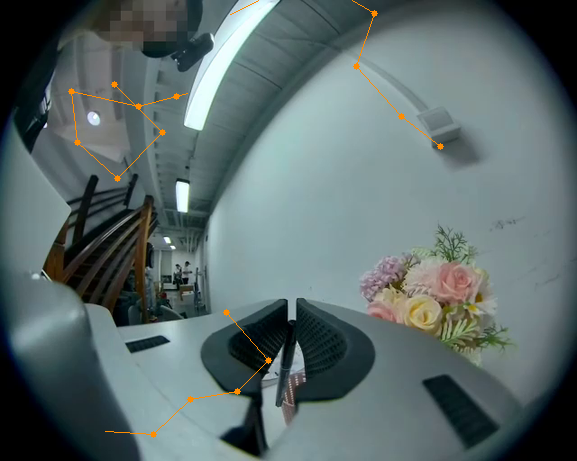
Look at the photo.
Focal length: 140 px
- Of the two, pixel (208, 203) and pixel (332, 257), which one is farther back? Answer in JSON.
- {"answer": "pixel (208, 203)"}
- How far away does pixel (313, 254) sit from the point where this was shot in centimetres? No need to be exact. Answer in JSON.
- {"answer_cm": 51}
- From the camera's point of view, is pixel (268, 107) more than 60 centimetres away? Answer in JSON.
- {"answer": true}
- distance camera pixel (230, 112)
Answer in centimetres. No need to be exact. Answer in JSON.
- {"answer_cm": 115}
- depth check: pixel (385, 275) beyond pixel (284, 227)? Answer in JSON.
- {"answer": false}
